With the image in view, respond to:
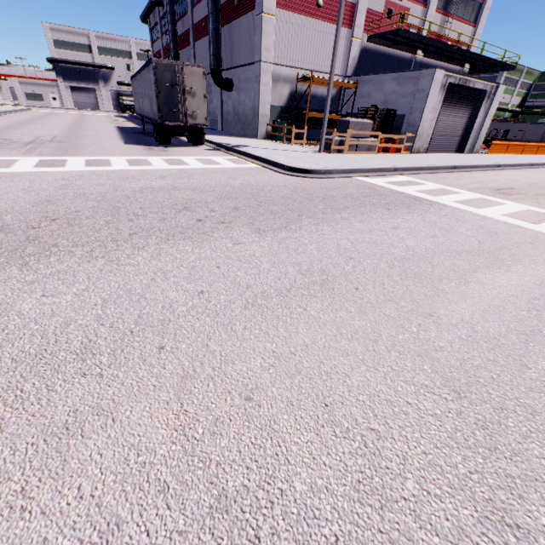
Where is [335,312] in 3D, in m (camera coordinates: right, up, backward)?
(0.74, -0.48, -3.24)

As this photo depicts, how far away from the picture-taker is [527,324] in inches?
129

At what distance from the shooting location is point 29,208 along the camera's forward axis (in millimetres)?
5582

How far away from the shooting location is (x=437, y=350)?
2.81m

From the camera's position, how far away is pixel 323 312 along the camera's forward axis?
3223 mm

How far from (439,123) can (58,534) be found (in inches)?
1021

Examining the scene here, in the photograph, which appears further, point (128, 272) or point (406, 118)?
point (406, 118)

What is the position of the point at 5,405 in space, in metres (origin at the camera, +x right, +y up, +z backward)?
(-1.96, -0.98, -2.00)

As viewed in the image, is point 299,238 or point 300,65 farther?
point 300,65

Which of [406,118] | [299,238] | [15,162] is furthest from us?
[406,118]

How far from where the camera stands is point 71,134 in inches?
712

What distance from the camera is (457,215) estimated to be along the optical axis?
7.32m

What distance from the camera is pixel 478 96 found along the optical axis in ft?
67.8

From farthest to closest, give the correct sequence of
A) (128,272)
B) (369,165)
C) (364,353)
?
(369,165)
(128,272)
(364,353)

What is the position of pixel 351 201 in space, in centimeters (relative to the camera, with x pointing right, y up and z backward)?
(226, 204, -780)

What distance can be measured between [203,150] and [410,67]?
23.2 metres

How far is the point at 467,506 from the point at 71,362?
309 centimetres

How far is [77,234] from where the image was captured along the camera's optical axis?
4.64 m

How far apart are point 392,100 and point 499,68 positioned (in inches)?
807

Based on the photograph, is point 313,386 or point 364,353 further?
point 364,353

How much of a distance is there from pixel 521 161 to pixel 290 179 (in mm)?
21148

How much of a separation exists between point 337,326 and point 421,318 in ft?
3.52

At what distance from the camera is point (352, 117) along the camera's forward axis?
23.3m
